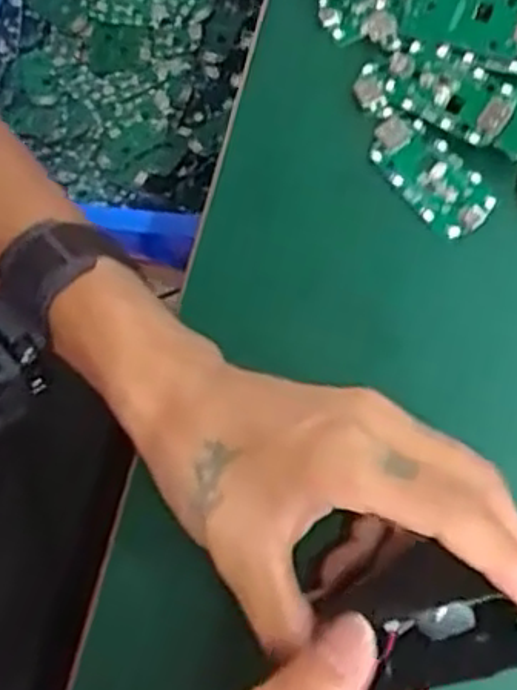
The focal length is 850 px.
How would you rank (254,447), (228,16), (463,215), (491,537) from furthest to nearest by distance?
(228,16) → (463,215) → (254,447) → (491,537)

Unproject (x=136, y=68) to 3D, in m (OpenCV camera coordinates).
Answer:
(-0.119, -0.270, 0.821)

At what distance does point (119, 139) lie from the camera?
0.801m

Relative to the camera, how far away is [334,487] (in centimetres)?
27.7

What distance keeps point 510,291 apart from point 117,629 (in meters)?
0.214

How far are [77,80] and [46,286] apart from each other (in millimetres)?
532

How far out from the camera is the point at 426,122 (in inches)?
14.85

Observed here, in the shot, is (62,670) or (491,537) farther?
(62,670)

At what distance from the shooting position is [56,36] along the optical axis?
2.743 ft

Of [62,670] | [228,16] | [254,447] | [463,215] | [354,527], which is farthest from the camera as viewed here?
[228,16]

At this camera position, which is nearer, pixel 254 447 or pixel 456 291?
pixel 254 447

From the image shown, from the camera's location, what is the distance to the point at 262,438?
0.292 m

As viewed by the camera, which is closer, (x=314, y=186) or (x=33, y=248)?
(x=33, y=248)

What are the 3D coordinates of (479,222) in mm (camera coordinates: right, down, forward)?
(97, -54, 366)

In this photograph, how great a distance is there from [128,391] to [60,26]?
628 mm

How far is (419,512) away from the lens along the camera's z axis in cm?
26.5

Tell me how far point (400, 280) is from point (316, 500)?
130 mm

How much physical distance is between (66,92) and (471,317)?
0.582 meters

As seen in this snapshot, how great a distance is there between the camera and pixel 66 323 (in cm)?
34.8

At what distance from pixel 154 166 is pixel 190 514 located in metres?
0.529

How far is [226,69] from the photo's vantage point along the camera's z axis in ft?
2.700

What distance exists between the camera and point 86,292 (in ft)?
1.132

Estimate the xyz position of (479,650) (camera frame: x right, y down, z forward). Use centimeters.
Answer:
(7.5, 10.4, 29.5)
